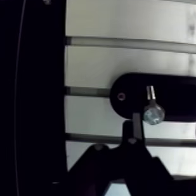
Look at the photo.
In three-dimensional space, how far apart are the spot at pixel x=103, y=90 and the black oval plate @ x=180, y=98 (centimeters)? 7.7 centimeters
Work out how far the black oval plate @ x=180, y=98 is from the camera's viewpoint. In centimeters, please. 22.3 centimeters
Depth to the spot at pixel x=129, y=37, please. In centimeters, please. 22.5 centimeters
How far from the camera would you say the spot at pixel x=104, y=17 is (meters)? 0.223 meters
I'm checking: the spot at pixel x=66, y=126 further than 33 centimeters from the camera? no
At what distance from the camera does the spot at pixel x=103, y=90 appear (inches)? 9.7 inches
